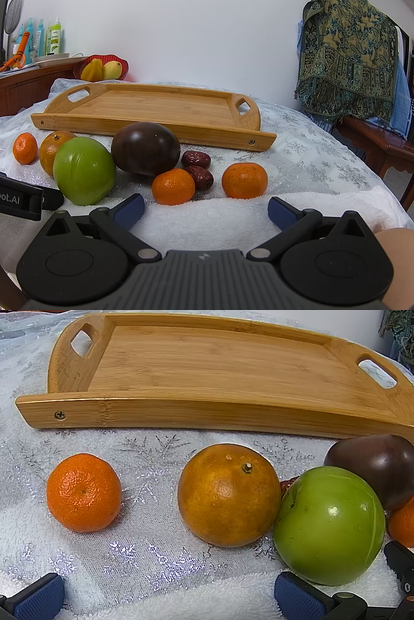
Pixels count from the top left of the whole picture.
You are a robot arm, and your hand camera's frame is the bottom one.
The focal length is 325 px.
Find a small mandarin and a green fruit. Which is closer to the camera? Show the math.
Small mandarin: at (83, 492), depth: about 15.7 cm
Green fruit: at (329, 526), depth: about 13.0 cm
Comparison: 13.0 < 15.7
Closer: green fruit
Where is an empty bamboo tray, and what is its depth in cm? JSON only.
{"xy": [216, 369], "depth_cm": 29.4}
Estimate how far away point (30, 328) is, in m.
0.407
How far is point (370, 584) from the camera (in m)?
0.147
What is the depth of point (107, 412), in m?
0.214
